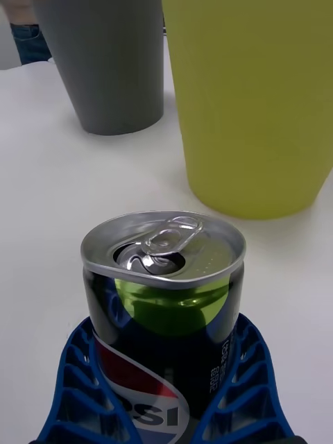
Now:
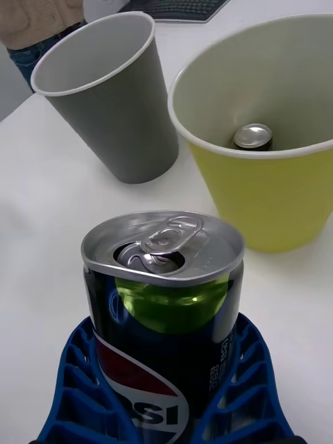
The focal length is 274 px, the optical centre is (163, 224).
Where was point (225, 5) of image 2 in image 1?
hidden
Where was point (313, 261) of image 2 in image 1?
[296, 235]
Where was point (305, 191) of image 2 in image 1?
[313, 41]
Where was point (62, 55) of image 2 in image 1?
out of view
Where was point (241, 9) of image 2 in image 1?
hidden
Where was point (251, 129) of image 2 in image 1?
hidden
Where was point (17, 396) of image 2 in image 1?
out of view
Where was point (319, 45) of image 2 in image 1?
out of view
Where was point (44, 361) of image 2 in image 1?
out of view
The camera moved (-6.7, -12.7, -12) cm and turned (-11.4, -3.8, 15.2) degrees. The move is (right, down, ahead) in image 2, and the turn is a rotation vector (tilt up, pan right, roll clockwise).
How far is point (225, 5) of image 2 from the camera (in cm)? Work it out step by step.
In image 1: hidden, so can't triangulate
Estimated depth ≈ 80.0 cm
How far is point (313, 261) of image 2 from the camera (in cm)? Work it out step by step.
In image 1: (296, 235)
Lens distortion: small
With the camera's turn undone = (296, 235) rotated by (11.4, 3.8, -15.2) degrees = (313, 140)
Shift in y = 140 - 261 = -121 px
Pixels from centre = 140 - 224 = -84 px
Depth = (focal length · move down - pixels from centre · move ahead) / shift = (274 · (-12.7) - (-84) · (-12)) / (-121) = (-3479.8 - 1008) / (-121) = -4487.8 / (-121) = 37.1 cm
